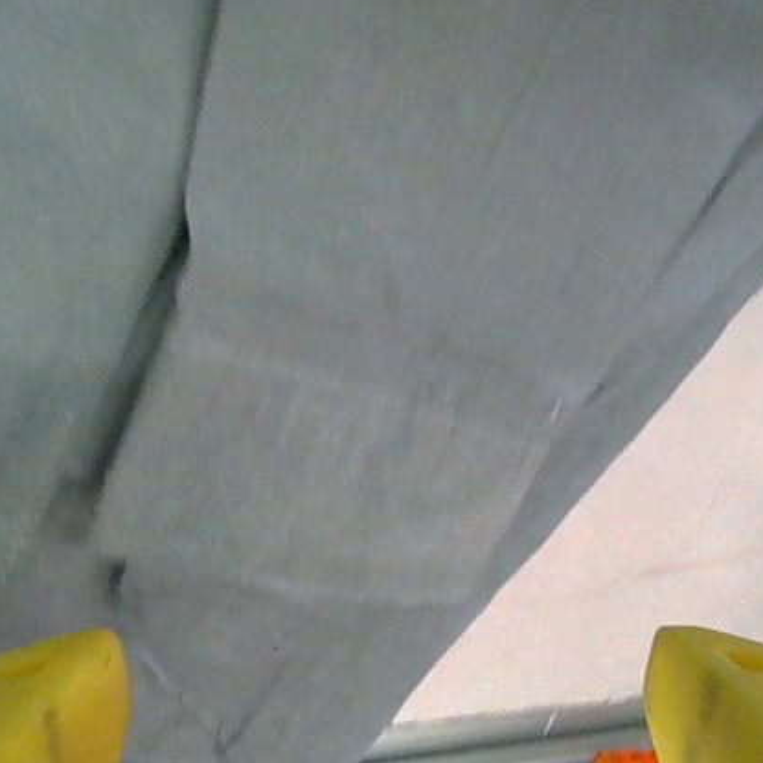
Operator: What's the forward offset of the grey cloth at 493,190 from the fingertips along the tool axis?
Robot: Around 9.9 cm to go.
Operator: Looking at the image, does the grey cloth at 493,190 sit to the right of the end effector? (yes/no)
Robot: Yes
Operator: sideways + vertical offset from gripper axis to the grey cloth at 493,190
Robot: Go 2.5 cm to the right and 4.3 cm up.
